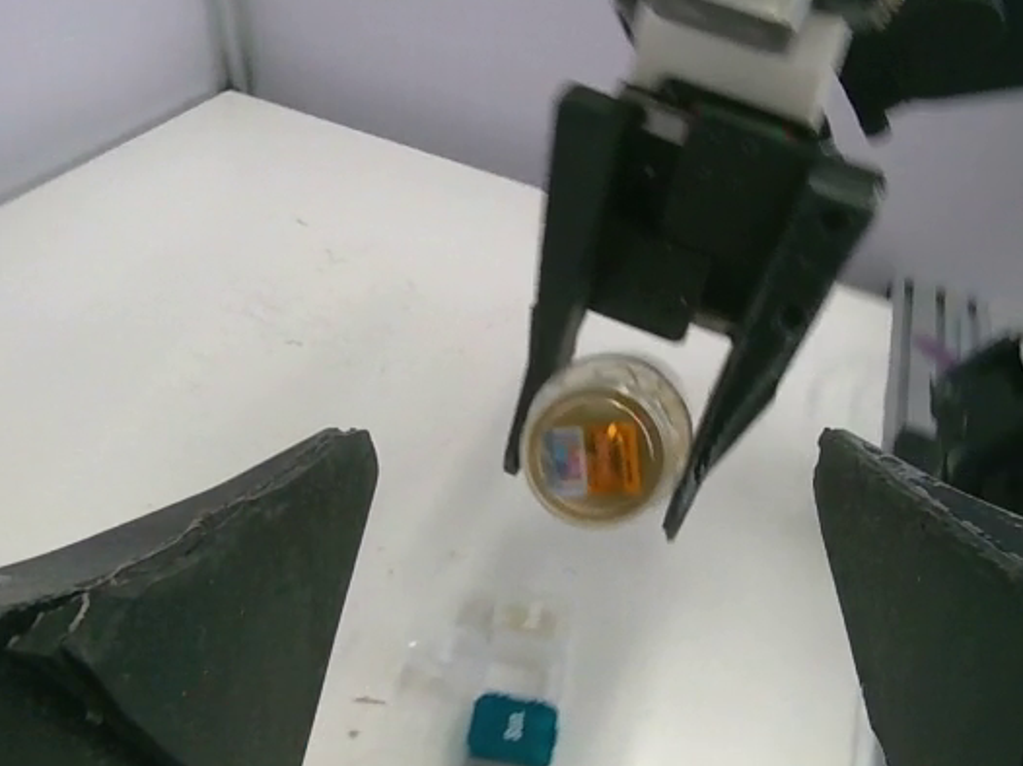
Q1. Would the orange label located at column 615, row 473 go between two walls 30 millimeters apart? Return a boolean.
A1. true

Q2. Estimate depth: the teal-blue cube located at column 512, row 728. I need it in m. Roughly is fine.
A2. approx. 0.35 meters

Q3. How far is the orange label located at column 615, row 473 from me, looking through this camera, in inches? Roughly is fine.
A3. approx. 8 inches

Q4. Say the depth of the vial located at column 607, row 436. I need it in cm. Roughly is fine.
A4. approx. 20 centimeters

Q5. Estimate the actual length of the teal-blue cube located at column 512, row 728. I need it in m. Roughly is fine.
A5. approx. 0.04 meters

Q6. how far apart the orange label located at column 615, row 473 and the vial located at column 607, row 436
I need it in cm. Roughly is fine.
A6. approx. 1 centimeter

